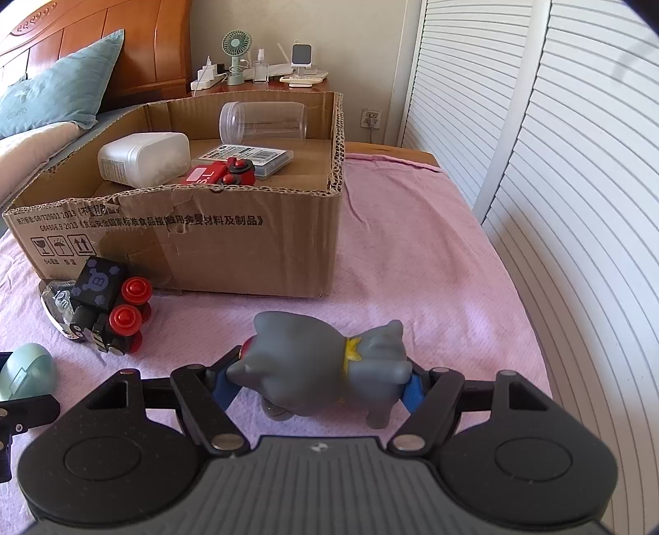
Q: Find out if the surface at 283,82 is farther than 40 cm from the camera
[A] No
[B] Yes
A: B
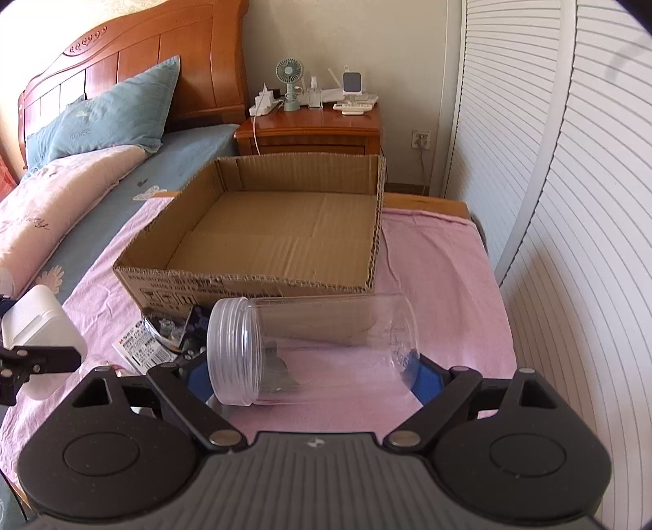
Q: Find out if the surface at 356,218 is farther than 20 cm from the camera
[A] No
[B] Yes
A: B
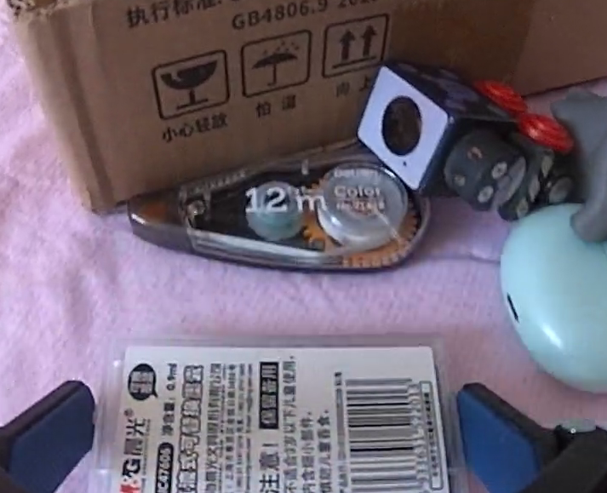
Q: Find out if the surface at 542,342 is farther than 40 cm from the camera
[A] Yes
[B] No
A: B
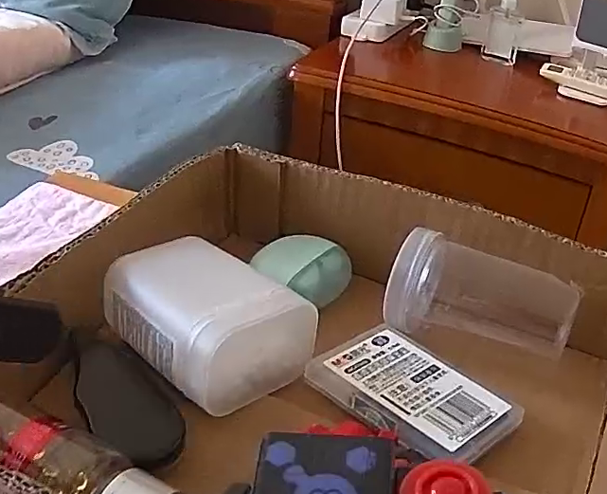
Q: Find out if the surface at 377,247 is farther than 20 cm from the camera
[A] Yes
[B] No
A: A
